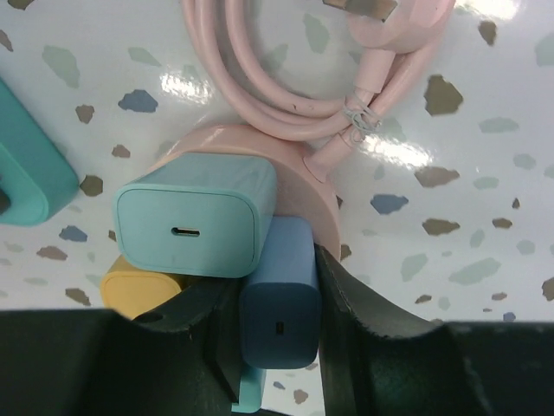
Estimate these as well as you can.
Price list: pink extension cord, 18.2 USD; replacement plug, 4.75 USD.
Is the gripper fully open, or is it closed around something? The gripper is closed around a blue block-shaped object.
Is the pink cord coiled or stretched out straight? Coiled and tied
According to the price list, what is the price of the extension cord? 18.2 USD
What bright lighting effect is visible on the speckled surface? Glossy white reflections
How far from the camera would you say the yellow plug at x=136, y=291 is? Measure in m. 0.109 meters
